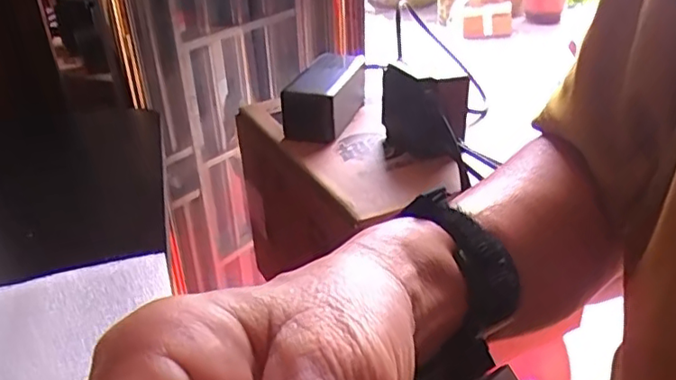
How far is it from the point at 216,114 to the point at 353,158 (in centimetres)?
39.2

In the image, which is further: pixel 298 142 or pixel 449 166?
pixel 298 142

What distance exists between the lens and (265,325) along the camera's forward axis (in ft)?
0.446

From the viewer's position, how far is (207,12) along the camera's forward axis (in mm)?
797

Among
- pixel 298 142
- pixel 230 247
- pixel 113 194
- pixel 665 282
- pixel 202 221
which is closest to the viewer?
pixel 665 282

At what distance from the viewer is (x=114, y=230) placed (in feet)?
2.326

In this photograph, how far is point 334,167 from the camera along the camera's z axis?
545mm

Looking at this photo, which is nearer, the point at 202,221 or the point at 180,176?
the point at 180,176

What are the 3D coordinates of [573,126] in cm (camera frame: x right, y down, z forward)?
(11.9, -3.2, 30.7)

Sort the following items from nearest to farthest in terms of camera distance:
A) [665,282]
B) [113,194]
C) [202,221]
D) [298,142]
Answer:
[665,282] < [298,142] < [113,194] < [202,221]

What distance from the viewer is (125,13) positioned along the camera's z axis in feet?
1.842

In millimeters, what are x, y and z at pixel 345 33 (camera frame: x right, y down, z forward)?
(11, -234, 911)

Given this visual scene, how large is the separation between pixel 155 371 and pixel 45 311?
0.214 metres

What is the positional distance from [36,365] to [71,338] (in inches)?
0.73

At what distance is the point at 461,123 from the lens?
546mm

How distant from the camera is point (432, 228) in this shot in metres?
0.222

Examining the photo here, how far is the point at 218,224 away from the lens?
885mm

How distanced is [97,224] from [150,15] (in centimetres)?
23.9

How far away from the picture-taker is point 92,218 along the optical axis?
2.196ft

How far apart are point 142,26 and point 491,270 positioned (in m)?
0.527

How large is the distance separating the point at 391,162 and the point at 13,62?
0.396 meters

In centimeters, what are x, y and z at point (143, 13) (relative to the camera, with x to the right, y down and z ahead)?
(-19.9, -18.0, 62.3)

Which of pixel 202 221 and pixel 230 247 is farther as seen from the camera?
pixel 230 247
